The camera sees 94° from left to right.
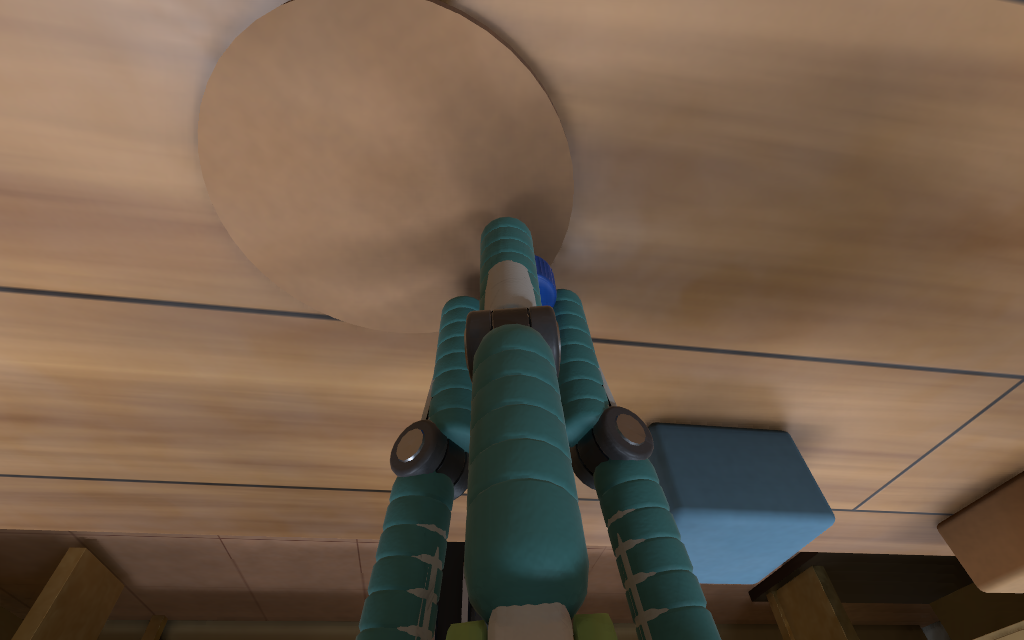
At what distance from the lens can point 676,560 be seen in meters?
0.089

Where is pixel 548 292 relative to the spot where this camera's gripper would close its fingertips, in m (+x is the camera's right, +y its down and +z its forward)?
(0.010, -0.005, -0.001)

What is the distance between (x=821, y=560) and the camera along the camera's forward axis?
225.2cm

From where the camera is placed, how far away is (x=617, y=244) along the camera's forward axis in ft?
0.499

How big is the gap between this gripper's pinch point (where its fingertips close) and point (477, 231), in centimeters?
2.7

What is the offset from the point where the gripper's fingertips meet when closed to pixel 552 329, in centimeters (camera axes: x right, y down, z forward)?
(0.7, 0.4, -5.1)

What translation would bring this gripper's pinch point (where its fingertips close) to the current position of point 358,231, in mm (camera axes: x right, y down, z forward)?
(-45, -24, 7)

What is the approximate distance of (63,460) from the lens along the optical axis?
0.220m

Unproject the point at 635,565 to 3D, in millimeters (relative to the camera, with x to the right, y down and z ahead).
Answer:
(23, 46, 90)

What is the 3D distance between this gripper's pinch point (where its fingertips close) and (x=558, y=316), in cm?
1.3

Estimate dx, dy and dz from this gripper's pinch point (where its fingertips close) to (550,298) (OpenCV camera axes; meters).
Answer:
(0.011, -0.004, 0.000)

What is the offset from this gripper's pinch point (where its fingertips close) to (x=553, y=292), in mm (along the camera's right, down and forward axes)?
(12, -5, -1)

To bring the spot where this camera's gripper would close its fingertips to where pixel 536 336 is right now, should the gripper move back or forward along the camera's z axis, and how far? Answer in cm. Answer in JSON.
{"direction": "back", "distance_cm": 5.4}

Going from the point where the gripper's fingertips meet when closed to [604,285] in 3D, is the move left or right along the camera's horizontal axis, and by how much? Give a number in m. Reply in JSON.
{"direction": "right", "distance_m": 0.032}

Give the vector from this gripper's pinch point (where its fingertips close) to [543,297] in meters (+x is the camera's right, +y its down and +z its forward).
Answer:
(0.009, -0.004, 0.000)

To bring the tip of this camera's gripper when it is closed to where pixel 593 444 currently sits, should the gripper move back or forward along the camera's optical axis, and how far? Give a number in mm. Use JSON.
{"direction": "back", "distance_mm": 26}

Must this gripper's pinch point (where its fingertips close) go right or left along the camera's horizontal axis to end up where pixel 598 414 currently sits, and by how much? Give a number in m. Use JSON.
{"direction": "right", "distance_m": 0.020}
